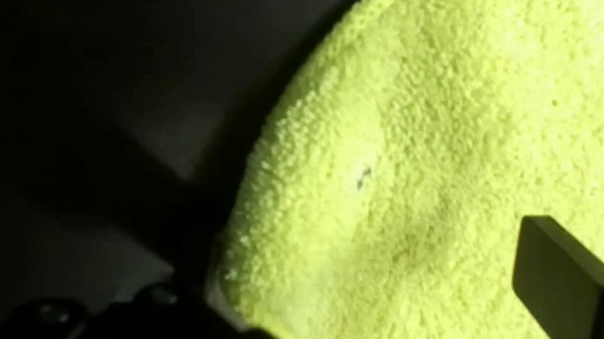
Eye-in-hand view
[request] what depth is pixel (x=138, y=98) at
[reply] 14.5 cm
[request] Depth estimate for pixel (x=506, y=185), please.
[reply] 18.9 cm
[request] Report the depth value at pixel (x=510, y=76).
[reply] 17.6 cm
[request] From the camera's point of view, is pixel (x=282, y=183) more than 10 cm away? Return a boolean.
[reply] true
